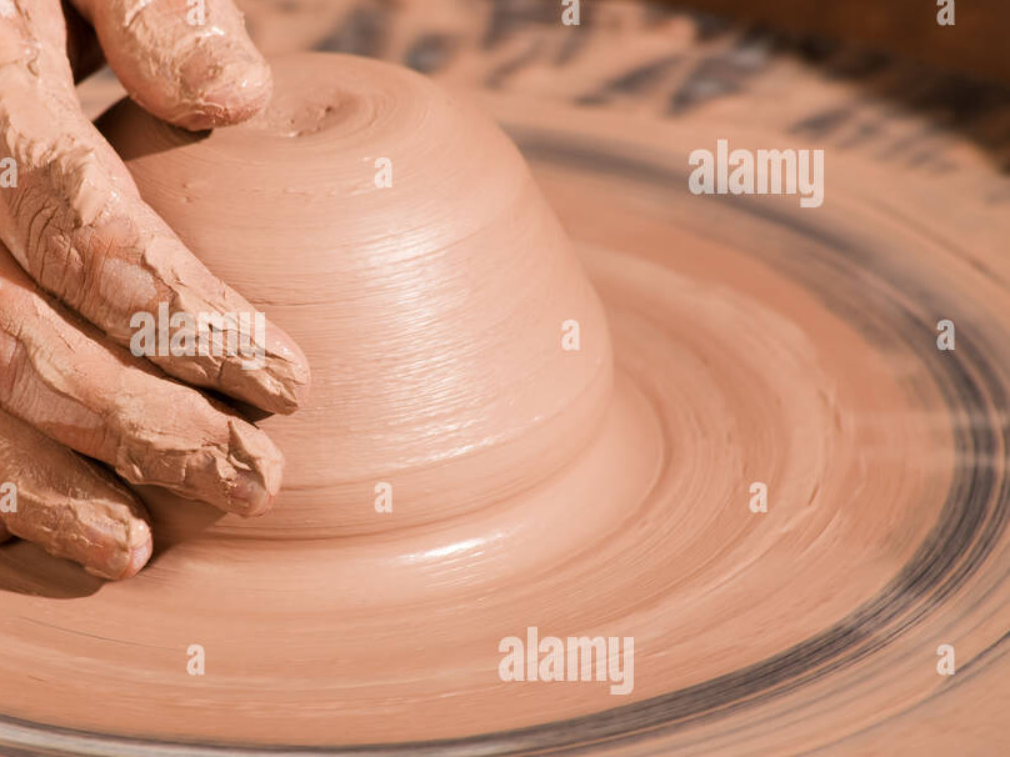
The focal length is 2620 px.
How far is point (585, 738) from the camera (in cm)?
44.0
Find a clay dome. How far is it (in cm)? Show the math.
Location: (388, 292)
Edges: (266, 111), (524, 487)
Size in pixels = sqrt((524 - 266)**2 + (487 - 111)**2) = 456 px
Physical size ~ 8.3 cm
Depth = focal length * physical size / size in pixels = 2620 * 8.3 / 456 = 47.7 cm
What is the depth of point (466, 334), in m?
0.475
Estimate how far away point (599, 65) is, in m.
0.660
